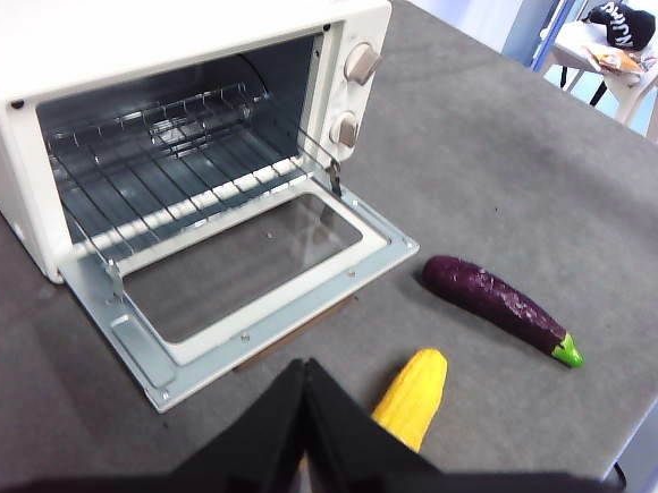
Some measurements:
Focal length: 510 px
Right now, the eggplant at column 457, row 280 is 16.3 in from the gripper tips.
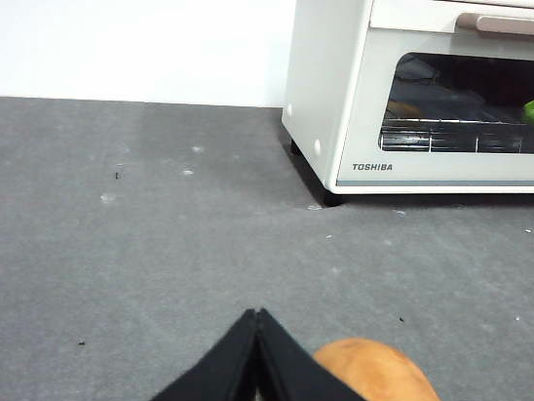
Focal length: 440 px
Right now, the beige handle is 13.6 in from the gripper tips.
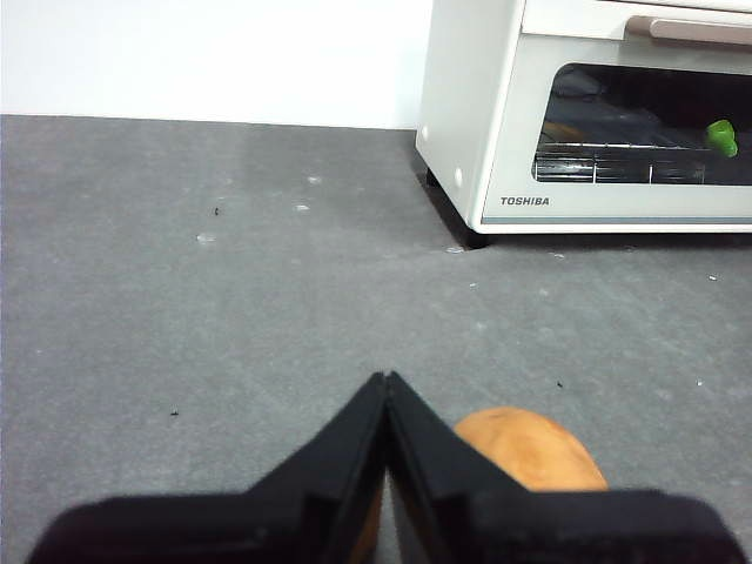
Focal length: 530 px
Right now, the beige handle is 13.6 in from the gripper tips.
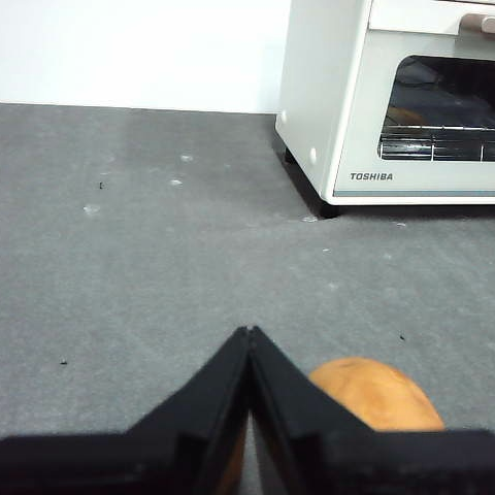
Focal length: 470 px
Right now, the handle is 13.6 in from the gripper tips.
